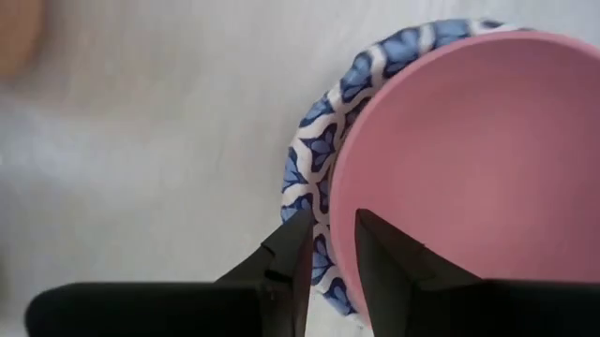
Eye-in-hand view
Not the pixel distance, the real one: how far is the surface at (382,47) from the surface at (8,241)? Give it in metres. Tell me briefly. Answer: About 0.315 meters apart.
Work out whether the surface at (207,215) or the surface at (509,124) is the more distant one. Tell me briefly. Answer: It's the surface at (207,215).
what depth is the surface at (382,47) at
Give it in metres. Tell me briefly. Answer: I'd say 0.153 meters.
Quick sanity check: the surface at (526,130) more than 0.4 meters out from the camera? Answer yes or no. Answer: No
